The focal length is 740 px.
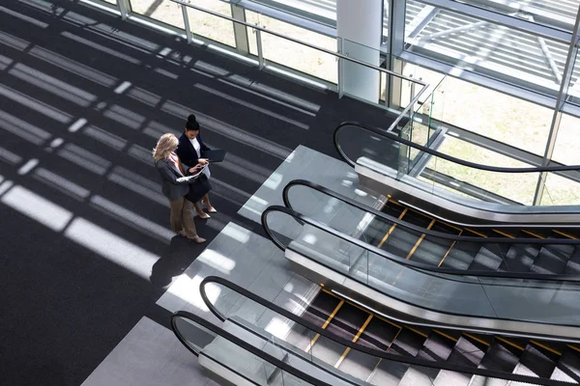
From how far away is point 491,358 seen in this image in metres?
7.37

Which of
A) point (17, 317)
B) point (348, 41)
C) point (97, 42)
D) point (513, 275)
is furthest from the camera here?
point (97, 42)

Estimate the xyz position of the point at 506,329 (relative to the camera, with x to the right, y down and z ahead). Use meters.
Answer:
(2.12, 1.34, 7.25)

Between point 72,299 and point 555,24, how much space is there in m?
6.68

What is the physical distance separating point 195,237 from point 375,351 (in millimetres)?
3012

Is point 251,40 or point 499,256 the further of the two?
point 251,40

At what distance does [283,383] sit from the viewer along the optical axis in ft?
23.5

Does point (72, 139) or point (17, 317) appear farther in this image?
point (72, 139)

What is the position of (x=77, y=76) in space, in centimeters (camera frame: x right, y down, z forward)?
(-330, -181, 1150)

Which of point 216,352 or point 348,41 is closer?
point 216,352

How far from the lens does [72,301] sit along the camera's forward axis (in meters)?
8.53

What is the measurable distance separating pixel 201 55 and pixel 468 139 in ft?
14.9

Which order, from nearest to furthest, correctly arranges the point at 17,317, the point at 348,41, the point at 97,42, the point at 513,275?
the point at 513,275, the point at 17,317, the point at 348,41, the point at 97,42

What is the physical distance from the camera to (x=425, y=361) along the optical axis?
6.46m

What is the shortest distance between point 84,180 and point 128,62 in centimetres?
264

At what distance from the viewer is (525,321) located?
7070mm

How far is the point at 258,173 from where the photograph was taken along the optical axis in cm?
987

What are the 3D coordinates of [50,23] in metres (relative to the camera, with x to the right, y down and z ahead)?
(-4.09, -2.90, 12.65)

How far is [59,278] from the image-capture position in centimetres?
878

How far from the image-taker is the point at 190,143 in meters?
8.28

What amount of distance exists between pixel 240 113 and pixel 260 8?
1935 millimetres

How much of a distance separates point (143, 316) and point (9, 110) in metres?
4.52

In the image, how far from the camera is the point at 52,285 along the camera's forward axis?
28.6 feet
